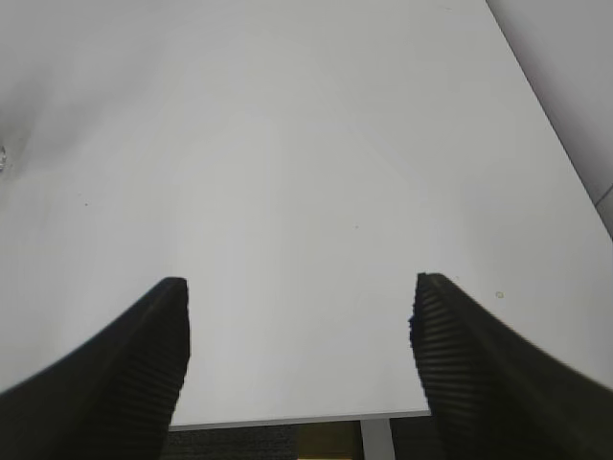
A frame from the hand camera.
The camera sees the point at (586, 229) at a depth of 16.8 inches.
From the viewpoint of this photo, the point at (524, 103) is 20.6 inches away.
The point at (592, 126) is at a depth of 19.0 inches.
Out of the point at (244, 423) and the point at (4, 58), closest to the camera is the point at (244, 423).
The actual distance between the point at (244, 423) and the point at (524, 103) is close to 17.1 inches.
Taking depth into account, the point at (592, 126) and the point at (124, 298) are 18.6 inches apart.
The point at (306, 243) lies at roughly 15.9 inches from the camera.
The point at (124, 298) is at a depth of 14.5 inches.
